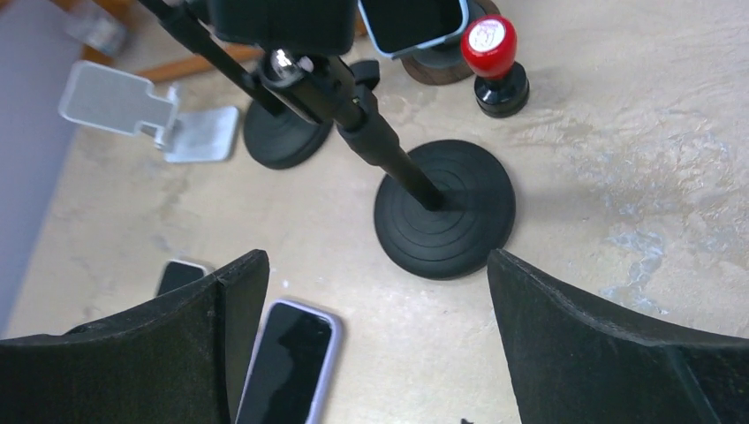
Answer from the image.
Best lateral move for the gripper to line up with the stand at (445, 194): right.
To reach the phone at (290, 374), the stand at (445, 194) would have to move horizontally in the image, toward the left.
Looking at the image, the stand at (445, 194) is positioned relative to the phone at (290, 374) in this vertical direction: up.
